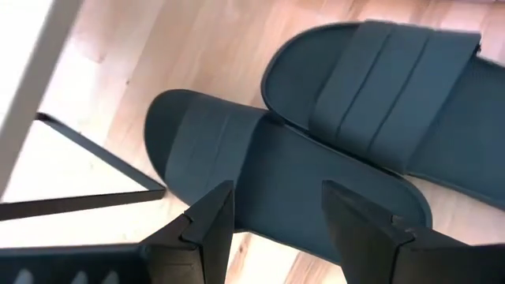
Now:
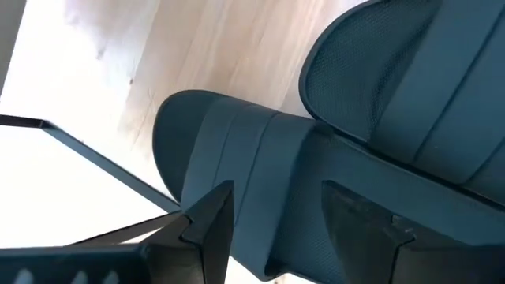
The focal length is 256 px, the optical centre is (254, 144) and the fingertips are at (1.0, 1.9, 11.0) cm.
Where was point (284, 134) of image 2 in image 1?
[242, 122]
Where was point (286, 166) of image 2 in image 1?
[243, 147]
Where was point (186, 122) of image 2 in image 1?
[172, 115]
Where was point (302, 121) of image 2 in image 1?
[257, 112]
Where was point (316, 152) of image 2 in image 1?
[271, 138]
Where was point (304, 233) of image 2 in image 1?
[259, 199]
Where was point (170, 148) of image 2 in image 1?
[157, 137]
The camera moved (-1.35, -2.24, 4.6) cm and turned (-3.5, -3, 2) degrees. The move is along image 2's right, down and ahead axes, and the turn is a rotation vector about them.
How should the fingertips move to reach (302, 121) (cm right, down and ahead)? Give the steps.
In image 1: (257, 112)
Lens distortion: small
Without the rotation = (257, 112) rotated by (3.5, 3, -2) degrees = (269, 96)
Parallax in x = 269 - 302 = -33 px
Pixels from centre = 269 - 254 = 15 px
Depth = (focal length · move right - pixels from centre · move ahead) / parallax = (256 · (-1.35) - 15 · 4.6) / (-33) = (-345.6 - 69) / (-33) = -414.6 / (-33) = 12.6 cm
Right of the camera = (x - centre x) · depth / focal length = (302 - 254) · 12.6 / 256 = 2.4 cm
Down from the camera = (y - centre y) · depth / focal length = (121 - 144) · 12.6 / 256 = -1.1 cm
From the fingertips = (right, down, depth) - fingertips = (2.4, -1.1, 12.6) - (1.0, 1.9, 11.0) = (1.4, -3.0, 1.6) cm
Between the fingers? no
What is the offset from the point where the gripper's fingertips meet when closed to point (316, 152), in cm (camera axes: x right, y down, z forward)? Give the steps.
In image 1: (271, 138)
Lens distortion: small
Without the rotation = (271, 138) rotated by (3.5, 3, -2) degrees = (284, 121)
Parallax in x = 284 - 316 = -32 px
Pixels from centre = 284 - 254 = 30 px
Depth = (focal length · move right - pixels from centre · move ahead) / parallax = (256 · (-1.35) - 30 · 4.6) / (-32) = (-345.6 - 138) / (-32) = -483.6 / (-32) = 15.1 cm
Right of the camera = (x - centre x) · depth / focal length = (316 - 254) · 15.1 / 256 = 3.7 cm
Down from the camera = (y - centre y) · depth / focal length = (152 - 144) · 15.1 / 256 = 0.5 cm
From the fingertips = (right, down, depth) - fingertips = (3.7, 0.5, 15.1) - (1.0, 1.9, 11.0) = (2.7, -1.4, 4.1) cm
Between the fingers? no
